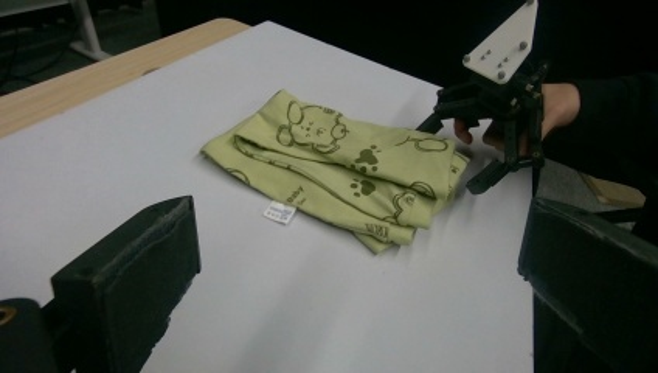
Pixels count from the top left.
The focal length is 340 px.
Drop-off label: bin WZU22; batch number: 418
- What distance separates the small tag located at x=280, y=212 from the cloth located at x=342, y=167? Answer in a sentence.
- The segment joining the small tag located at x=280, y=212 and the cloth located at x=342, y=167 has a length of 88 millimetres.
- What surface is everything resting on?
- It is a smooth white tabletop.
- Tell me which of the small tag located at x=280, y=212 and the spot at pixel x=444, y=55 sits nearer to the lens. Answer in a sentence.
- In the comparison between the small tag located at x=280, y=212 and the spot at pixel x=444, y=55, the closer to the camera is the small tag located at x=280, y=212.
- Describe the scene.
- A folded yellow-green cloth printed with cartoon animals and paw prints lies on a white tabletop. A person's hand is at a dark gripper-like device with a white plate, next to the cloth's right end. Two dark gripper jaws show at the lower left and right of the view.
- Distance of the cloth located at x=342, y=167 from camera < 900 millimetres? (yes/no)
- yes
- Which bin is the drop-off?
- Bin WZU22
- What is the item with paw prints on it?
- A folded piece of fabric
